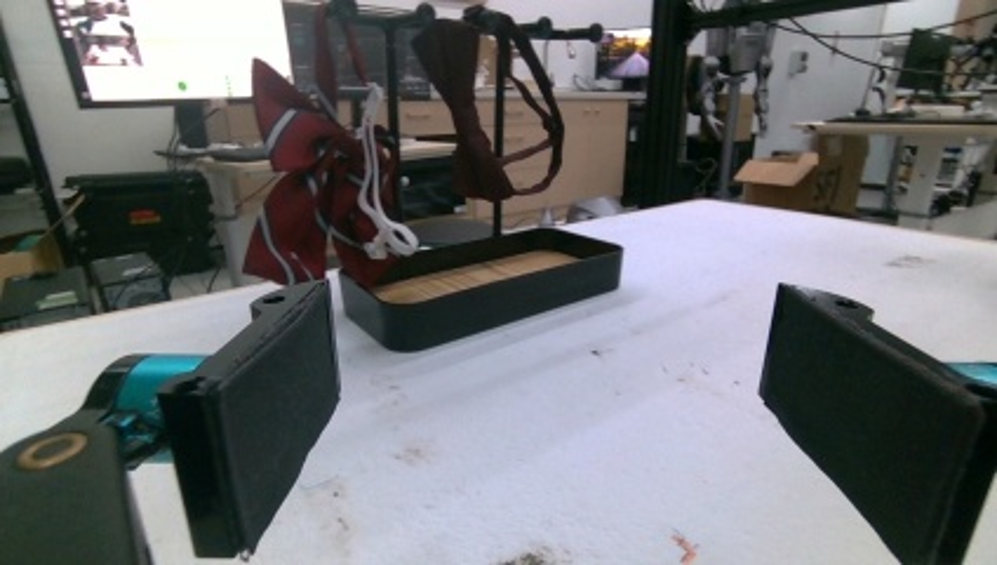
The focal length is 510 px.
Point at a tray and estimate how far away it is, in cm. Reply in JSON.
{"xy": [511, 283], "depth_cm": 32.4}
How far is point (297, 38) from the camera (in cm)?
166.4
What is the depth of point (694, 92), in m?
3.408
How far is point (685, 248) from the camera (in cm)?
49.7
